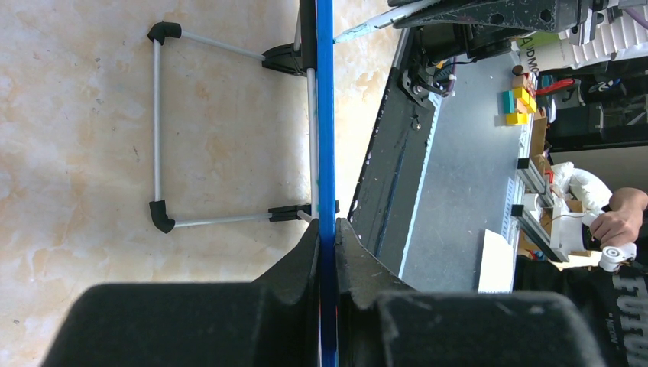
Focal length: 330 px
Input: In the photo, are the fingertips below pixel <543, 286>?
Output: No.
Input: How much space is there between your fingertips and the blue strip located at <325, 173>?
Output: 1.5 inches.
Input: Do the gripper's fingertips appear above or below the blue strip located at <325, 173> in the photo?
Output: Below.
